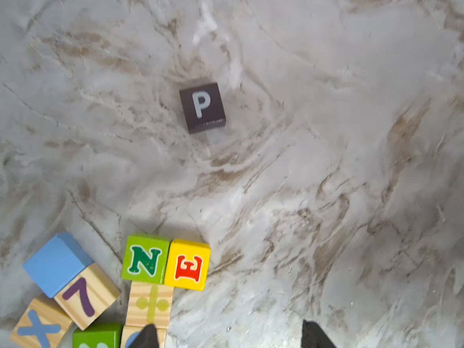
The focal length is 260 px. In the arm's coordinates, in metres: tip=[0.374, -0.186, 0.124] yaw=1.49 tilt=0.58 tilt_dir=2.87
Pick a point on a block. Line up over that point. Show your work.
Block: pixel (187, 268)
Going straight down, the gripper lands at: (215, 271)
Gap right in the image: about -0.022 m
Gap up in the image: about 0.006 m
Image right, in the arm's axes = (cos(yaw), sin(yaw)) = (cos(1.49), sin(1.49)) = (0.081, 0.997)
Image up, in the arm's axes = (-sin(yaw), cos(yaw)) = (-0.997, 0.081)
Move = gap right * image right + gap up * image up = -0.022 * (0.081, 0.997) + 0.006 * (-0.997, 0.081) = (-0.008, -0.021) m
Goal = tip + move = (0.374, -0.186) + (-0.008, -0.021) = (0.366, -0.207) m
Length of the move = sqrt((-0.008)^2 + (-0.021)^2) = 0.022 m
Lined up to begin with (within 0.02 m)? 0.022 >= 0.02, so no
